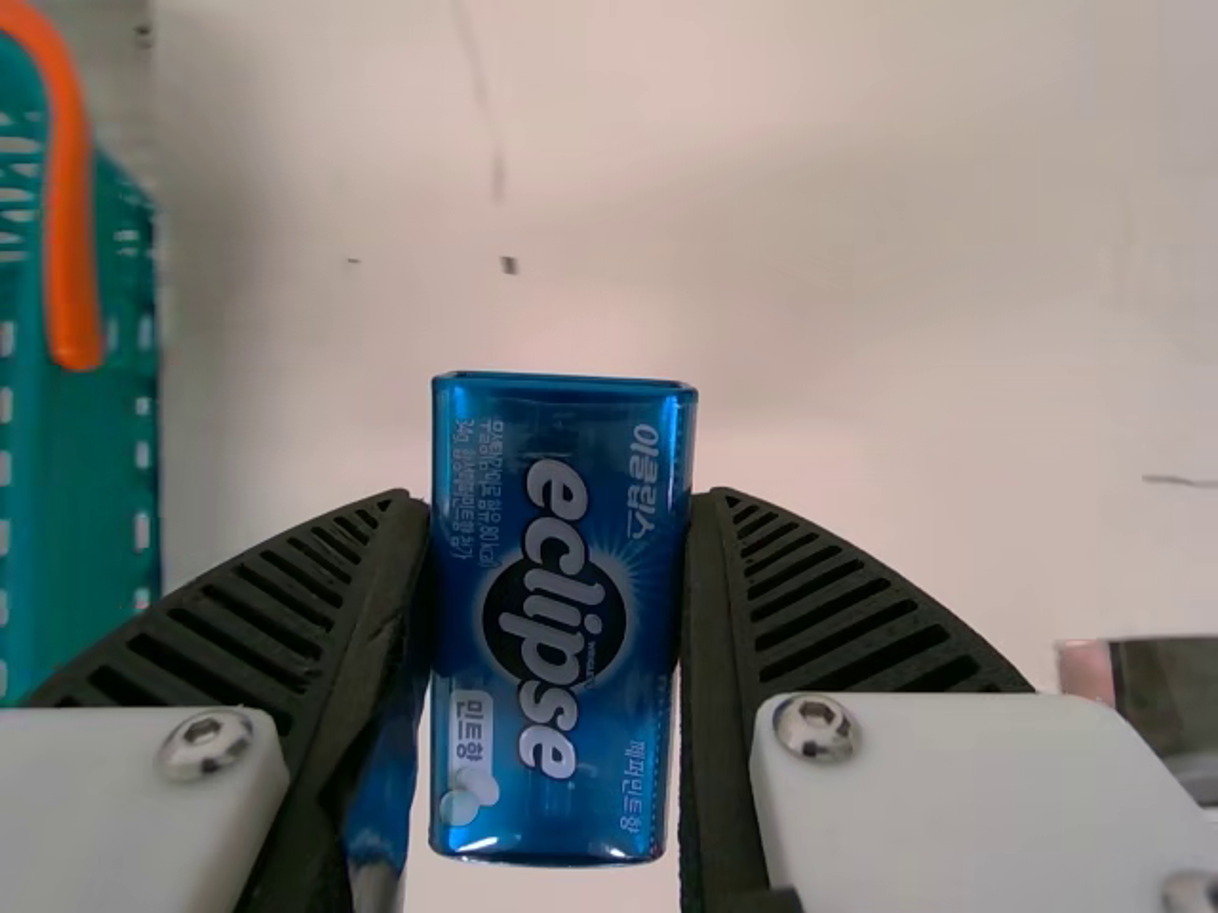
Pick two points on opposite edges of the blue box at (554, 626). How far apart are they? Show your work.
Real span ~ 7.4 cm
Edge pixels: (544, 864), (565, 378)
Span in the image = sqrt((565 - 544)**2 + (864 - 378)**2) = 486 px
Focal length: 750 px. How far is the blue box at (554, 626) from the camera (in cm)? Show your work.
Distance from the camera = focal length * real span / span in the image = 750 * 7.4 / 486 = 11.4 cm
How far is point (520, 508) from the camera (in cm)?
10.8
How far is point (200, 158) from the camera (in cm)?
26.8
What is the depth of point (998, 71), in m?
0.28
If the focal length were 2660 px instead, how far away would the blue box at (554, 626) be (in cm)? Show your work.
Distance from the camera = focal length * real span / span in the image = 2660 * 7.4 / 486 = 40.5 cm
